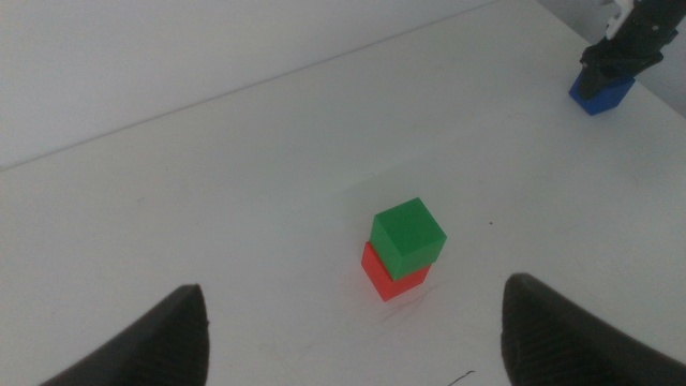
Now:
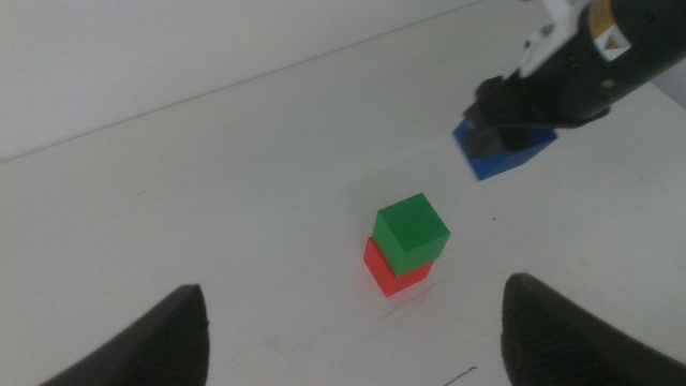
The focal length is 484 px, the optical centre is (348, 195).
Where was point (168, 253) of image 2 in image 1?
[167, 259]
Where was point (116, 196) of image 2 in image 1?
[115, 202]
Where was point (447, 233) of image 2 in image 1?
[443, 237]
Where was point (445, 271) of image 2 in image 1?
[442, 275]
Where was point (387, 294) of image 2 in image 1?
[385, 298]
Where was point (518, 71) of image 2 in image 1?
moved
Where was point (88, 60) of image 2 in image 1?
[87, 68]
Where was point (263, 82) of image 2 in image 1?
[261, 88]
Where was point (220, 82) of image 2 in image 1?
[218, 88]
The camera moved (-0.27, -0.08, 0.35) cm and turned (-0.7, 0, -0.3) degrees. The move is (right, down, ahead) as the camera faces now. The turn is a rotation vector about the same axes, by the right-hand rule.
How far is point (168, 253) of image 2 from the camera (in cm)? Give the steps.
In image 1: (167, 259)
Lens distortion: small
Corrected for the turn = (167, 259) rotated by (0.7, 0, 0.3) degrees = (167, 252)
Shift in x = 167 - 168 = -1 px, too small to triangulate
Depth by eye ~ 53.7 cm
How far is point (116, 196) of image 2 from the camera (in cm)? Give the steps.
In image 1: (115, 202)
Lens distortion: small
Corrected for the turn = (115, 202) rotated by (0.7, 0, 0.3) degrees = (115, 195)
Shift in x = 115 - 116 = -1 px, too small to triangulate
Depth by eye ~ 57.6 cm
